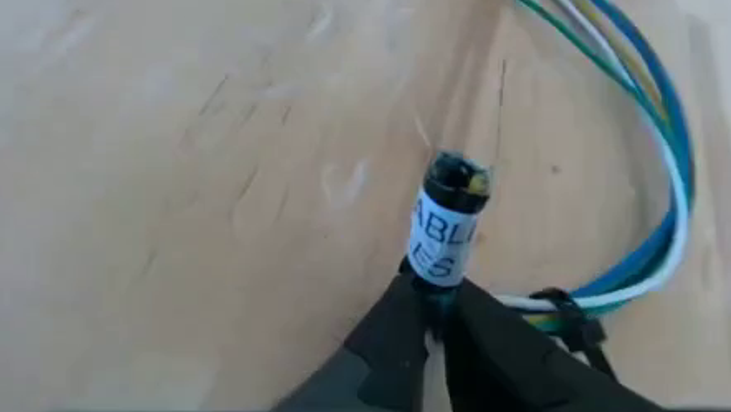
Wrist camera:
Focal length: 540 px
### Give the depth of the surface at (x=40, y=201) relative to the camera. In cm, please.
Close to 9.8 centimeters.

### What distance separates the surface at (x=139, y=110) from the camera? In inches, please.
It's about 4.5 inches away.

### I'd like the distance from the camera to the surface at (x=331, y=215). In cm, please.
12.1 centimeters, roughly.

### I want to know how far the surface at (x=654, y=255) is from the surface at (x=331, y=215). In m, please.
Close to 0.099 meters.

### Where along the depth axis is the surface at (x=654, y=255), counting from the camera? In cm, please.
15.3 centimeters, roughly.

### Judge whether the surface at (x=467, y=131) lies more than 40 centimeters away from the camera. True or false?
False

